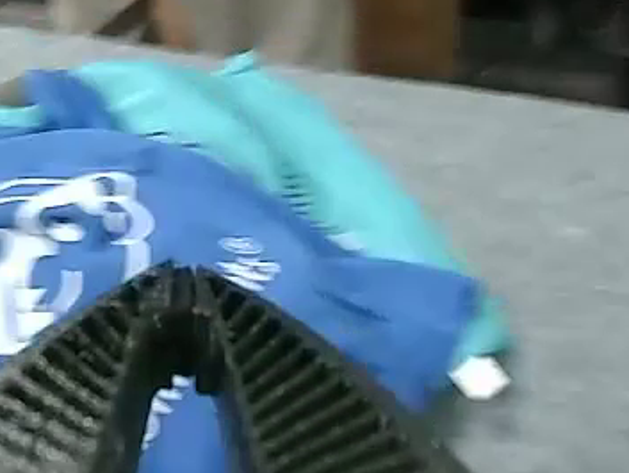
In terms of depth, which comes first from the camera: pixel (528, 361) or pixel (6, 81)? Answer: pixel (528, 361)
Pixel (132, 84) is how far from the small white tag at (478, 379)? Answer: about 24.0 cm
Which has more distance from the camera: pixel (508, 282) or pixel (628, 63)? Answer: pixel (628, 63)
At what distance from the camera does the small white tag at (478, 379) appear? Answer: about 37.2 cm
